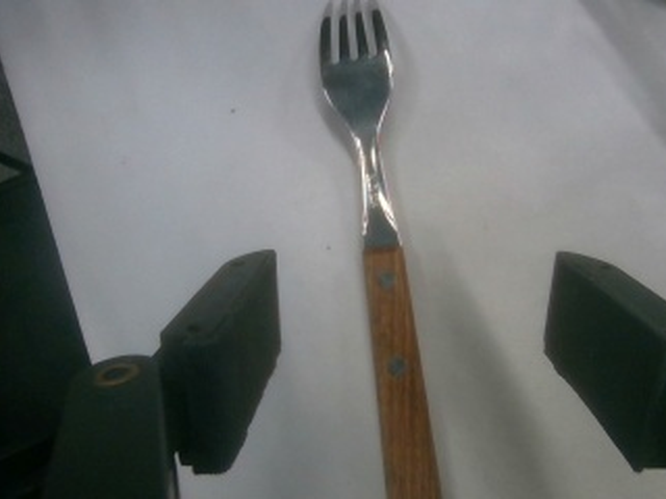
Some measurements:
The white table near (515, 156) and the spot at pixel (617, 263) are 2in apart.
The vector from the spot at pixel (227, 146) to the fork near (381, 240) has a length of 3in.
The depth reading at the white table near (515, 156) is 6in.
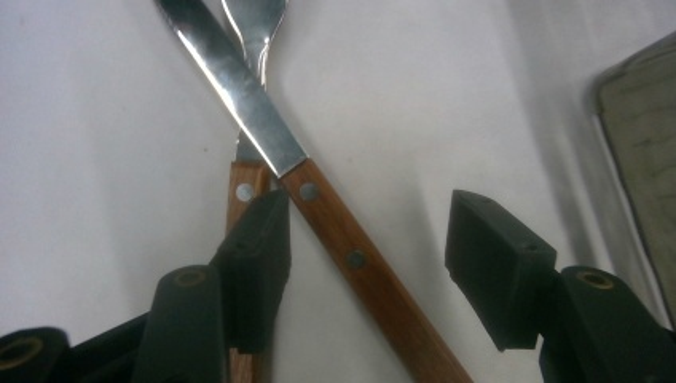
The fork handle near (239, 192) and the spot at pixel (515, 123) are 4in apart.
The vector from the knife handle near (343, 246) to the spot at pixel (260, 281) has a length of 2in.
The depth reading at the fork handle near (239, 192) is 5in.
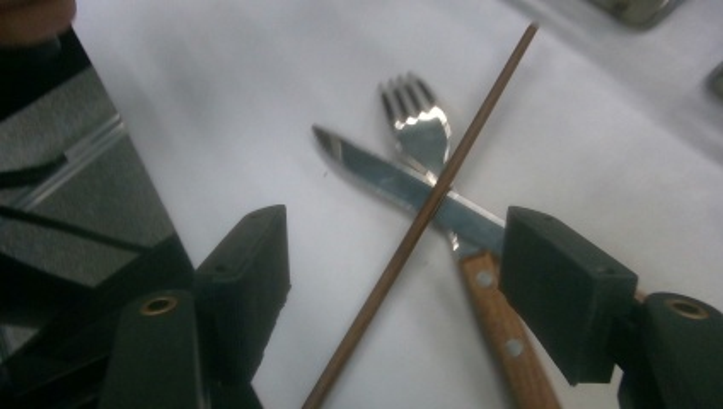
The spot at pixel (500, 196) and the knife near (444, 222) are 1in apart.
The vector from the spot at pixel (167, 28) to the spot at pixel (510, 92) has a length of 9in.
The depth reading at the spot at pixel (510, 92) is 7in.
